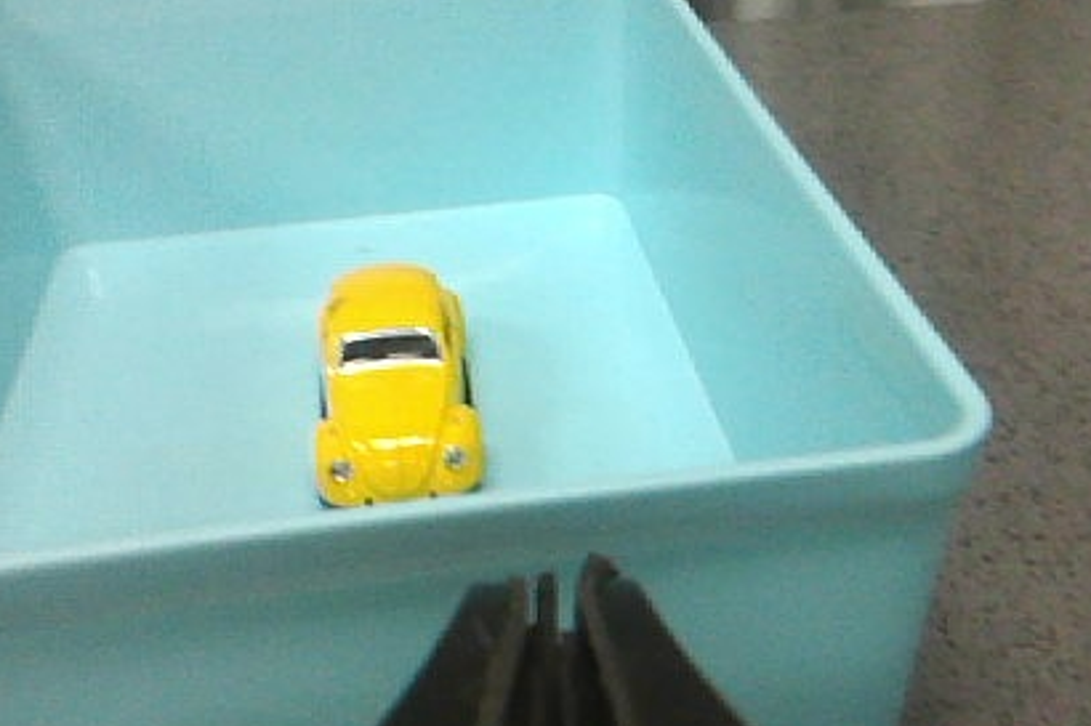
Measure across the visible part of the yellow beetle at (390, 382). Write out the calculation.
Real span ≈ 4.1 cm
Opposite edges: (322, 390), (467, 373)
Apparent span = √((467 − 322)² + (390 − 373)²) = 146 px
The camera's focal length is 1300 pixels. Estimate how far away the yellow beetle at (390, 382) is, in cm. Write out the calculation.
Depth = focal length × real span / apparent span = 1300 × 4.1 / 146 = 36.5 cm
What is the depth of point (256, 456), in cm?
39.3
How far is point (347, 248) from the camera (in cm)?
49.6
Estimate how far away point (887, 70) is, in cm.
62.6
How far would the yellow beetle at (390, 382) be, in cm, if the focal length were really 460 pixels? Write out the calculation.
Depth = focal length × real span / apparent span = 460 × 4.1 / 146 = 12.9 cm
